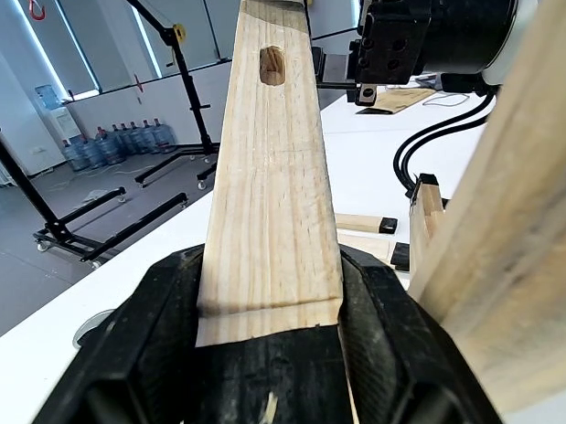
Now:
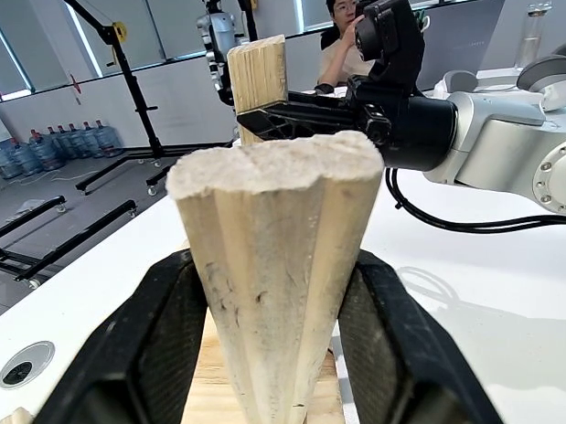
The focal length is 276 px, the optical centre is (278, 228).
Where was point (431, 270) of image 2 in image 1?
hidden
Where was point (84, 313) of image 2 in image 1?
hidden
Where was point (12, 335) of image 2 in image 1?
[85, 303]
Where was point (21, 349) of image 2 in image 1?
[93, 315]
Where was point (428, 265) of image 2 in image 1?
hidden
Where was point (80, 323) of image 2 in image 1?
hidden
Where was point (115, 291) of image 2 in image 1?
hidden
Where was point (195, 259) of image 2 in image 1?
on the gripper
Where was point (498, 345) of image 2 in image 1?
out of view
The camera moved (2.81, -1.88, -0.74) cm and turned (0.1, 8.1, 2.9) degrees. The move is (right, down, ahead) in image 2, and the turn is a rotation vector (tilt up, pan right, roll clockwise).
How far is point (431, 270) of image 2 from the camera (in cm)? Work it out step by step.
In image 1: hidden, so can't triangulate
Depth ≈ 32.0 cm
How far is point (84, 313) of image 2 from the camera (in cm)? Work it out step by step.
In image 1: hidden, so can't triangulate
Depth ≈ 35.2 cm
